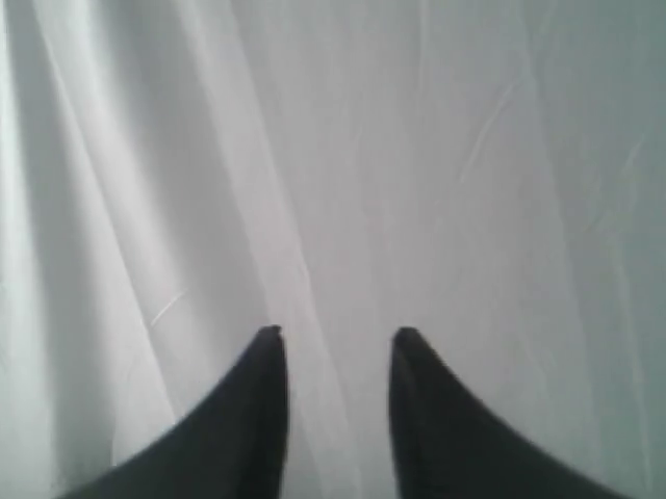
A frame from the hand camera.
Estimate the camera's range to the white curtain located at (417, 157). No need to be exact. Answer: approx. 50 cm
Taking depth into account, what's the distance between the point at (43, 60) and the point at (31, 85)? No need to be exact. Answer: approx. 3 cm
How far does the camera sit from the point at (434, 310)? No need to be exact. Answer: approx. 54 cm
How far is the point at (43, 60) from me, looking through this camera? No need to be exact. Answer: approx. 57 cm
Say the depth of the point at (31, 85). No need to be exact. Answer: approx. 58 cm
